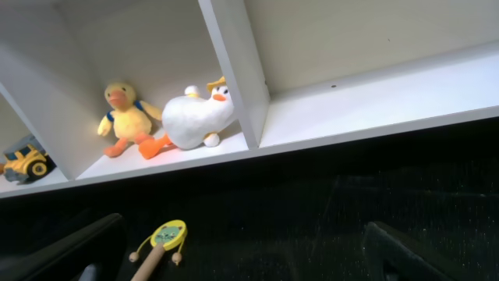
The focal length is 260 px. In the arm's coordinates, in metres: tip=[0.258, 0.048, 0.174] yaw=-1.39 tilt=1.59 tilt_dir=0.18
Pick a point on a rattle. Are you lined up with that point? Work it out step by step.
Rattle: pixel (161, 241)
Going straight down, the gripper lands: below the image
Gap right in the image ≈ -0.173 m
Gap up in the image ≈ 0.162 m
Image right, in the arm's axes = (cos(yaw), sin(yaw)) = (cos(-1.39), sin(-1.39)) = (0.180, -0.984)
Image up, in the arm's axes = (-sin(yaw), cos(yaw)) = (0.984, 0.180)
Move = gap right · image right + gap up · image up = -0.173 · (0.180, -0.984) + 0.162 · (0.984, 0.180) = (0.128, 0.199) m
New position = tip + move = (0.258, 0.048) + (0.128, 0.199) = (0.386, 0.247) m
Distance to move = √(0.128² + 0.199²) = 0.237 m
Lined up (within 0.02 m)? 0.237 ≥ 0.02, so no
